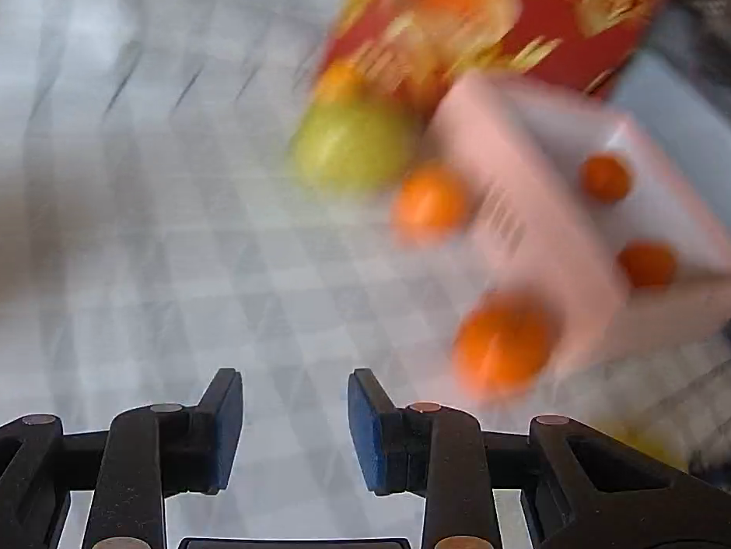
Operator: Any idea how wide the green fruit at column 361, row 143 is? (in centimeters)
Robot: 5.0 cm
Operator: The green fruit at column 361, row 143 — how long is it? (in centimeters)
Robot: 7.2 cm
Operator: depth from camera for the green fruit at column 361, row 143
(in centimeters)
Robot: 30.8 cm
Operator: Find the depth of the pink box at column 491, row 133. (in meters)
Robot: 0.343 m
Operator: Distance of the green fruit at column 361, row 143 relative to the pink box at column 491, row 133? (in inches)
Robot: 3.7 in
